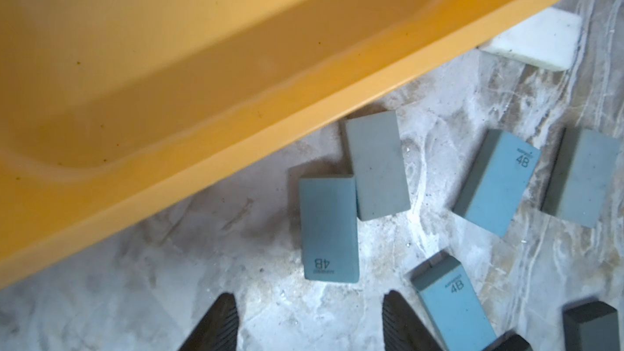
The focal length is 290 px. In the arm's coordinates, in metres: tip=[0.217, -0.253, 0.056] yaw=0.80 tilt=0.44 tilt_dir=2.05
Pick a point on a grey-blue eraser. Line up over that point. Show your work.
Grey-blue eraser: pixel (373, 133)
Where the gripper would land: (299, 256)
Offset right in the image: about 0.033 m
Offset up in the image: about 0.050 m
Image right, in the arm's axes = (cos(yaw), sin(yaw)) = (cos(0.80), sin(0.80)) = (0.697, 0.717)
Image up, in the arm's axes = (-sin(yaw), cos(yaw)) = (-0.717, 0.697)
Move = offset right * image right + offset up * image up = 0.033 * (0.697, 0.717) + 0.050 * (-0.717, 0.697) = (-0.013, 0.059) m
Target = tip + move = (0.217, -0.253) + (-0.013, 0.059) = (0.204, -0.194) m
Distance to move = sqrt((-0.013)^2 + 0.059^2) = 0.060 m
Lined up before moving (within 0.02 m)? 0.060 >= 0.02, so no
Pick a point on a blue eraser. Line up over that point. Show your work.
Blue eraser: pixel (443, 285)
Where the gripper would land: (299, 256)
Offset right in the image: about 0.069 m
Offset up in the image: about -0.017 m
Image right, in the arm's axes = (cos(yaw), sin(yaw)) = (cos(0.80), sin(0.80)) = (0.697, 0.717)
Image up, in the arm's axes = (-sin(yaw), cos(yaw)) = (-0.717, 0.697)
Move = offset right * image right + offset up * image up = 0.069 * (0.697, 0.717) + (-0.017) * (-0.717, 0.697) = (0.060, 0.038) m
Target = tip + move = (0.217, -0.253) + (0.060, 0.038) = (0.277, -0.215) m
Distance to move = sqrt(0.060^2 + 0.038^2) = 0.071 m
Lined up before moving (within 0.02 m)? 0.071 >= 0.02, so no
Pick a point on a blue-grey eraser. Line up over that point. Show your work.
Blue-grey eraser: pixel (507, 159)
Where the gripper would land: (299, 256)
Offset right in the image: about 0.100 m
Offset up in the image: about 0.040 m
Image right, in the arm's axes = (cos(yaw), sin(yaw)) = (cos(0.80), sin(0.80)) = (0.697, 0.717)
Image up, in the arm's axes = (-sin(yaw), cos(yaw)) = (-0.717, 0.697)
Move = offset right * image right + offset up * image up = 0.100 * (0.697, 0.717) + 0.040 * (-0.717, 0.697) = (0.041, 0.100) m
Target = tip + move = (0.217, -0.253) + (0.041, 0.100) = (0.258, -0.153) m
Distance to move = sqrt(0.041^2 + 0.100^2) = 0.108 m
Lined up before moving (within 0.02 m)? 0.108 >= 0.02, so no
